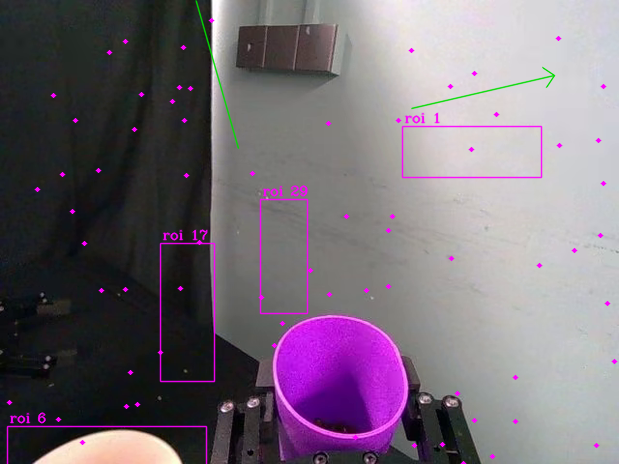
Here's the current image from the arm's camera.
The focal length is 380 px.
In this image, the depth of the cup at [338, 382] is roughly 16.4 centimetres.
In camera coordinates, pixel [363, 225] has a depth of 79.1 centimetres.
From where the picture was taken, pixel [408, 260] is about 74.6 centimetres away.
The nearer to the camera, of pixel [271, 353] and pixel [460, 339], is pixel [460, 339].
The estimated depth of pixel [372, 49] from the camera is 72.6 centimetres.
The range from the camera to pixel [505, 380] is 67.4 centimetres.
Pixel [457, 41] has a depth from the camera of 63.7 centimetres.
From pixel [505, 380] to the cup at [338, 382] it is 64.3 centimetres.
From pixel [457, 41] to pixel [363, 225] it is 37.2 centimetres.
